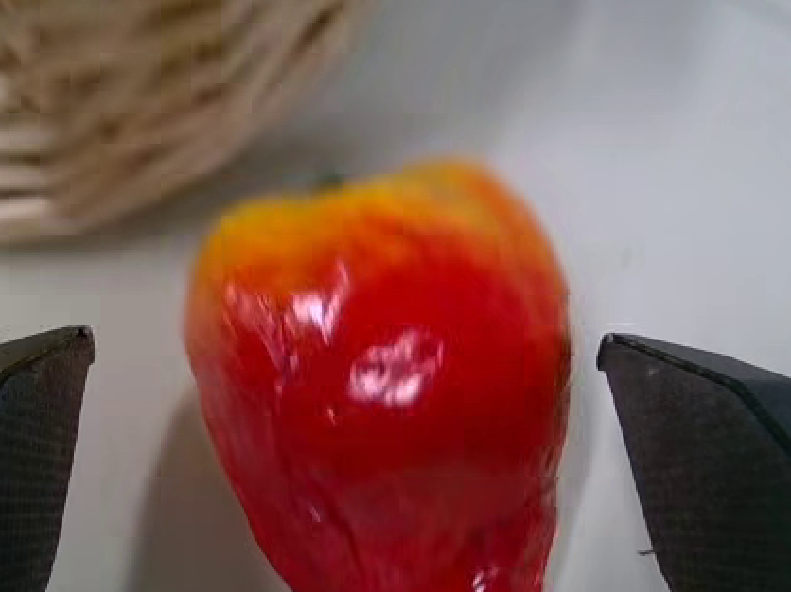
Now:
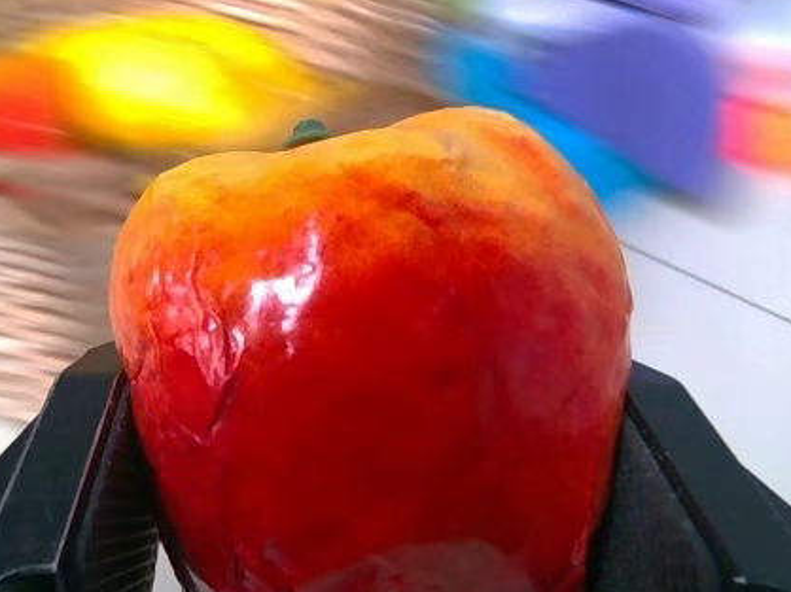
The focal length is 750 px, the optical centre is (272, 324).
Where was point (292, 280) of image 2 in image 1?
moved
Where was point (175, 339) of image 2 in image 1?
moved
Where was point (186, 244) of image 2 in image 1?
moved
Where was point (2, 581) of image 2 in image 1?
on the gripper
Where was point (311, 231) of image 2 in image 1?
moved
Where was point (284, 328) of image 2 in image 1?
moved
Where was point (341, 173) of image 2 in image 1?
moved
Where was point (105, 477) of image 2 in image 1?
on the gripper
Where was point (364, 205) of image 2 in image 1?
moved
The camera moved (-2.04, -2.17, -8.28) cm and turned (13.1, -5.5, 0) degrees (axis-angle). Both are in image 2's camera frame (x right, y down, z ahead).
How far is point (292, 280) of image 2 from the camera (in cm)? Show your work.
In image 1: it moved, so can't triangulate
Estimated depth ~ 6.2 cm
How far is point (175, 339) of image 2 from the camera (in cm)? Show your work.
In image 1: it moved, so can't triangulate
Estimated depth ~ 6.8 cm
